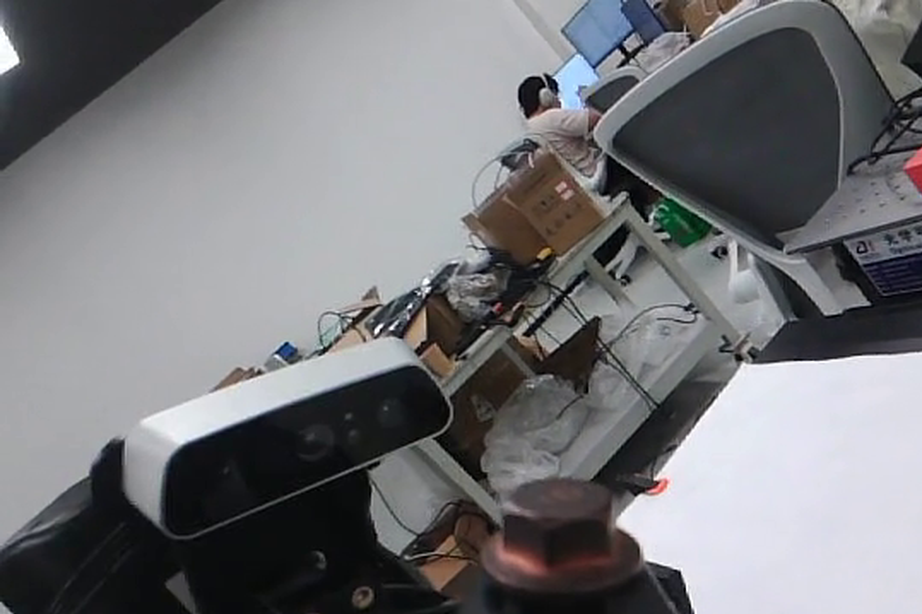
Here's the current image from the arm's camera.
Q1. Teleop here, how wide is the cardboard box near <541, 188> so I can set the jaws? Reply in plain English.
A1. Probably around 0.22m.

Q2. How long do you think the cardboard box near <541, 188> is? Reply in plain English.
A2. About 0.32m, I think.

Q3. How far off is the copper bolt near <560, 546> from whoever took this picture? Reply in plain English.
A3. I'd say 0.10m.

Q4. Tell me how far into the scene the cardboard box near <541, 188> sits, measured from the camera. Reply in plain English.
A4. The camera is 3.02m from the cardboard box near <541, 188>.

